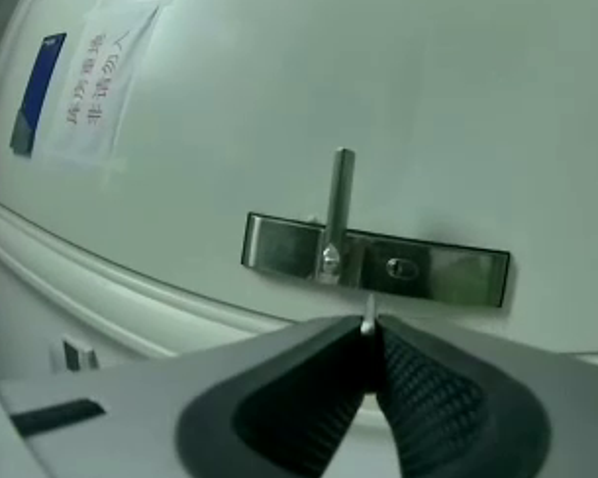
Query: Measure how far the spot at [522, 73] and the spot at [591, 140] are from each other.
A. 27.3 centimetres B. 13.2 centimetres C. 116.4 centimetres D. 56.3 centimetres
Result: B.
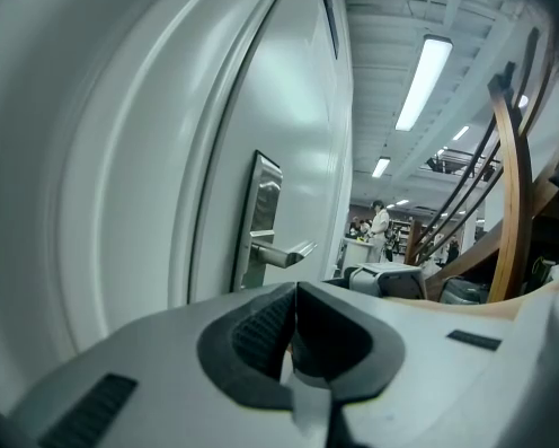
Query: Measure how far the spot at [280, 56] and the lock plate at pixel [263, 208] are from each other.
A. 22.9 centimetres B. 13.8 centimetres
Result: A.
